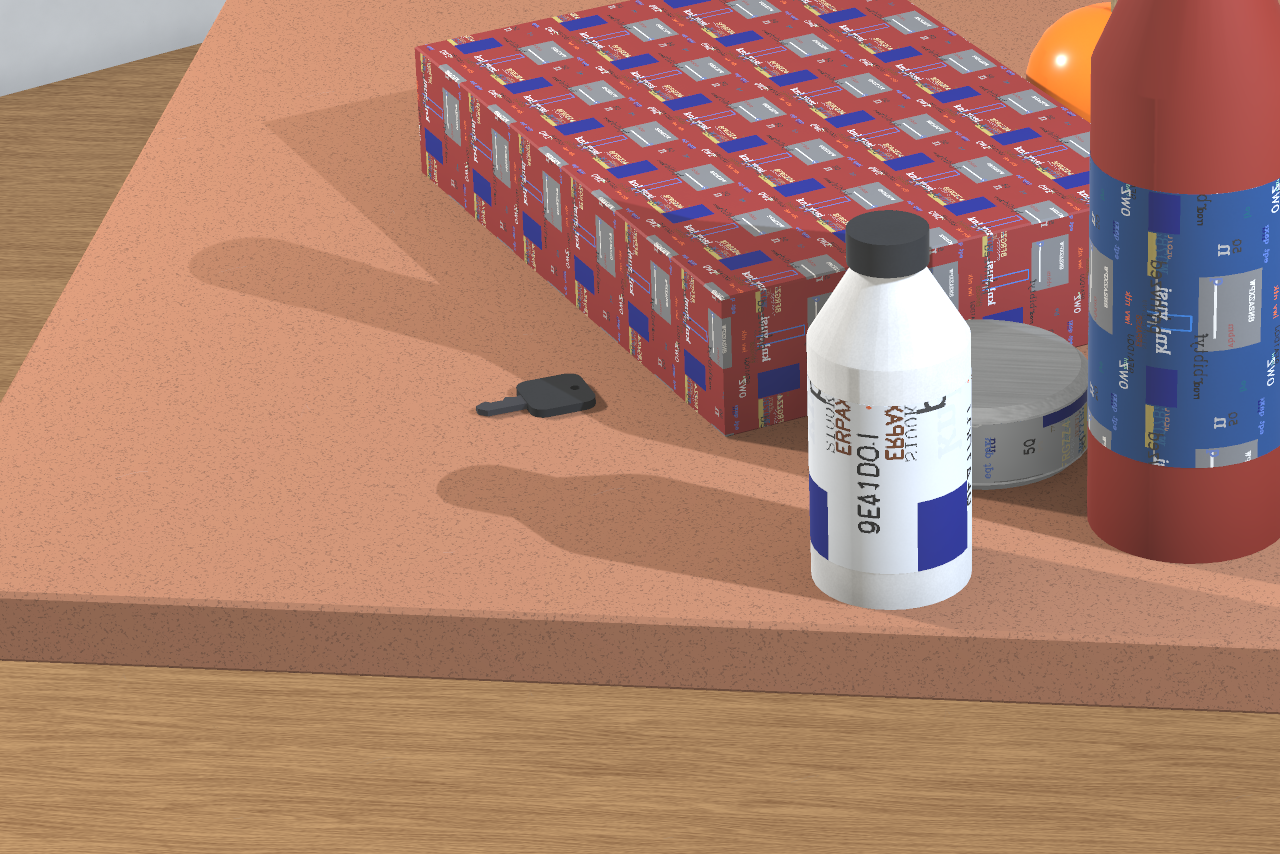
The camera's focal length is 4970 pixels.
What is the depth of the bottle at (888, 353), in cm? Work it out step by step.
Physical size ~ 14.7 cm
Opposite edges: (886, 210), (893, 609)
Apparent size = sqrt((893 - 886)**2 + (609 - 210)**2) = 399 px
Distance = focal length * physical size / apparent size = 4970 * 14.7 / 399 = 183.1 cm
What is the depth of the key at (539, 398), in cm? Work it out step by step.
Physical size ~ 4.7 cm
Opposite edges: (476, 410), (590, 389)
Apparent size = sqrt((590 - 476)**2 + (410 - 389)**2) = 116 px
Distance = focal length * physical size / apparent size = 4970 * 4.7 / 116 = 201.4 cm
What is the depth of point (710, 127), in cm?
206.4
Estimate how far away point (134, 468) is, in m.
1.938
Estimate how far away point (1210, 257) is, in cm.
178.4
